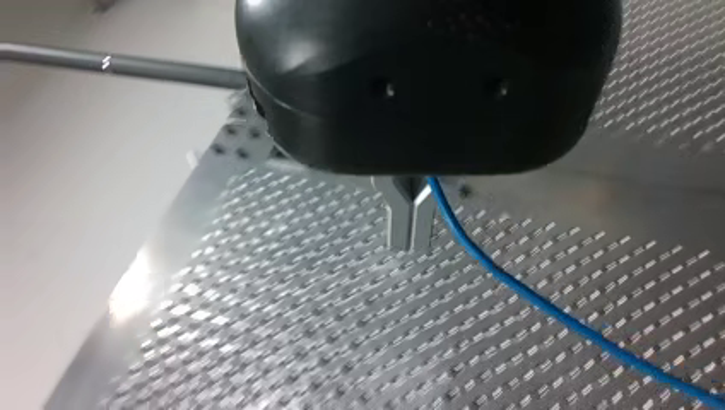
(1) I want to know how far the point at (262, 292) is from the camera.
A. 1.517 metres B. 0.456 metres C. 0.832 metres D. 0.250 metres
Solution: B
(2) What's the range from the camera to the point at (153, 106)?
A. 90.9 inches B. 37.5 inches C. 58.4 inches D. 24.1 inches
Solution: C
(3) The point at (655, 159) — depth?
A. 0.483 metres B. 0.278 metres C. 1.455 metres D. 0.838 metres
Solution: A
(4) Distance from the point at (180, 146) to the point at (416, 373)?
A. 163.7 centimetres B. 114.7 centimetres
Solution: B
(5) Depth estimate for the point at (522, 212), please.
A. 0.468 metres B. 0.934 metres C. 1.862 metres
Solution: A
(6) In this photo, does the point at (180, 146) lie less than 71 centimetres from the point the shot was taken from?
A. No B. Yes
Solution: A
